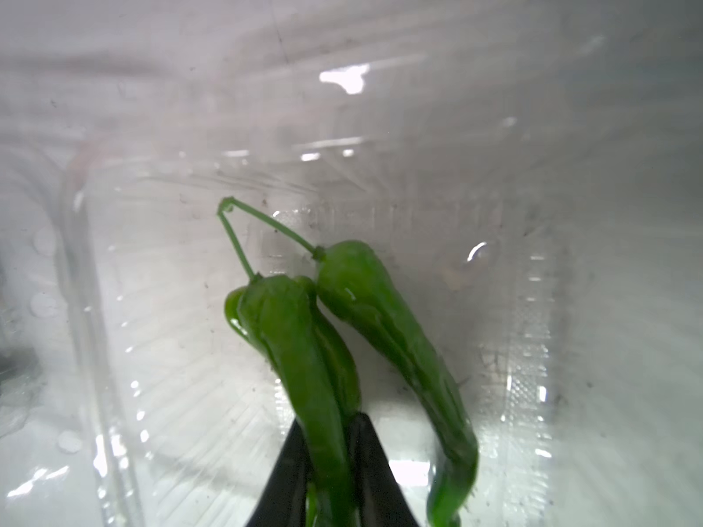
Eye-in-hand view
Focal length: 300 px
Can you see whether the open container @ 541,347 or the point at 128,225 is farther from the camera?
=> point at 128,225
Say the depth of the point at 372,363. (in centimeters) Round it. Leave out the unit.
=> 11
Which of the point at 82,475 or the point at 665,30 is the shorter distance from the camera?
=> point at 665,30
distance camera the point at 660,420
(in centimeters) Round it. Leave out the unit.
=> 10
Distance of the point at 153,281 from the lens? (in centimeters) Round it. Leave out the unit.
=> 12
